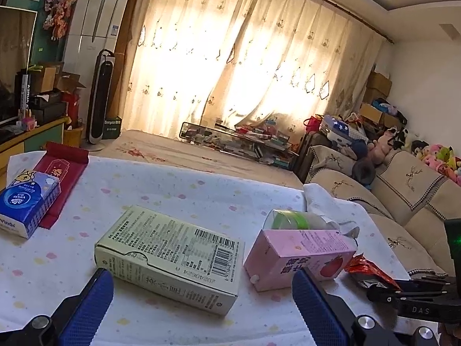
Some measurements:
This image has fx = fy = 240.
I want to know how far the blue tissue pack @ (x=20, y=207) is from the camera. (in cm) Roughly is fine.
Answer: Its depth is about 19 cm.
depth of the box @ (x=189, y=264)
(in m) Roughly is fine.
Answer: The box @ (x=189, y=264) sits about 0.19 m away.
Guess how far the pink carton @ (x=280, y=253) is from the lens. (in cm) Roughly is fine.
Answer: I'd estimate 20 cm.
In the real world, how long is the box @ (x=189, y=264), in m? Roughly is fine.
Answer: Looks like 0.11 m.
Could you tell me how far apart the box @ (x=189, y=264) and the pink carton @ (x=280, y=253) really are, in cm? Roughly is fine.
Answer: That's roughly 8 cm.
